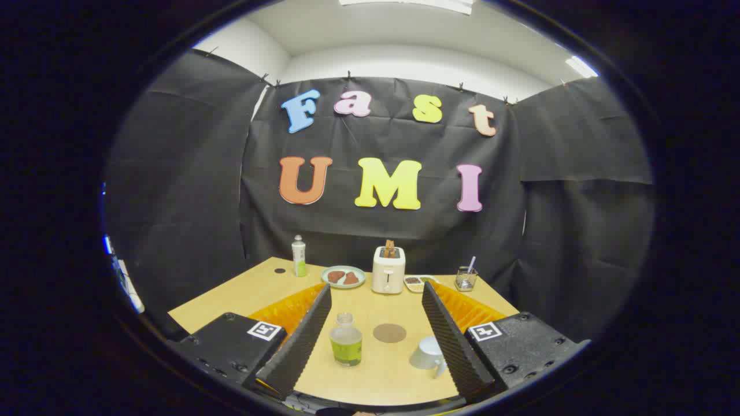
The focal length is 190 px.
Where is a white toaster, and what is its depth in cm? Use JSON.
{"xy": [389, 267], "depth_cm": 65.3}
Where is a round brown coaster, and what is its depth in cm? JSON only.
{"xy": [389, 333], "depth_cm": 41.4}
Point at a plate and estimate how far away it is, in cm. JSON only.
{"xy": [345, 269], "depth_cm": 85.1}
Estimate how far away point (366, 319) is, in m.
0.48
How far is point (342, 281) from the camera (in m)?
0.74
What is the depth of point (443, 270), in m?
0.94
